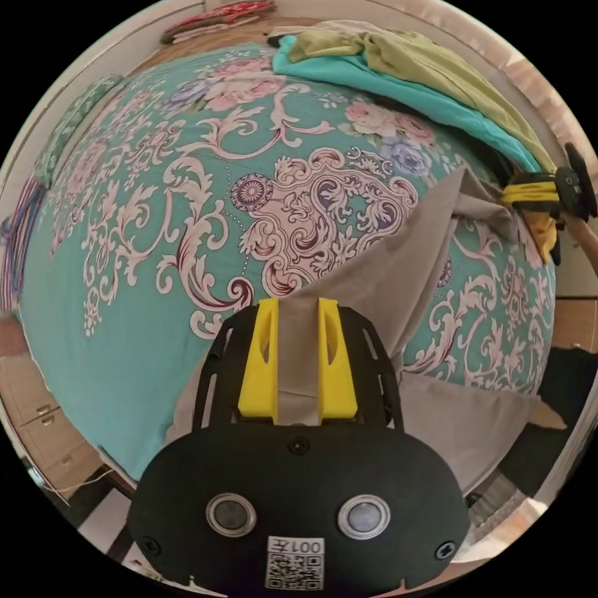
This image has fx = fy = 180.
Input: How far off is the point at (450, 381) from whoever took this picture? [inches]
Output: 7.3 inches
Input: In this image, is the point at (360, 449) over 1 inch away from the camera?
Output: yes
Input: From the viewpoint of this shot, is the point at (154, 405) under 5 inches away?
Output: no
